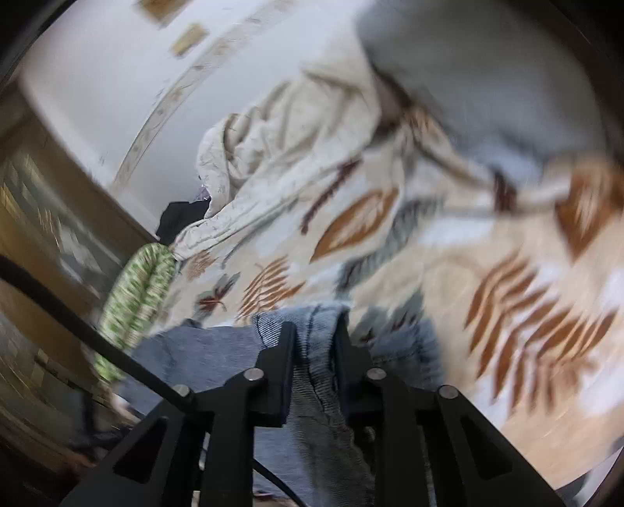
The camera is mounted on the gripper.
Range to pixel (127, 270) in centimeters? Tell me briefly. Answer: The depth is 60.2 cm.
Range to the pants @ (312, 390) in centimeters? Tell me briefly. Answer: The depth is 11.6 cm.
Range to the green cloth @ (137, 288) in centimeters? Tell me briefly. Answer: The depth is 59.4 cm.
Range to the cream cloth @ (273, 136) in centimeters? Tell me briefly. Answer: The depth is 58.6 cm.
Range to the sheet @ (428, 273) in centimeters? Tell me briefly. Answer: The depth is 21.0 cm.
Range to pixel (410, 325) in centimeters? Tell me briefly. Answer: The depth is 19.5 cm.
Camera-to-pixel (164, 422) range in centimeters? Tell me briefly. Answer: Its depth is about 5.3 cm.
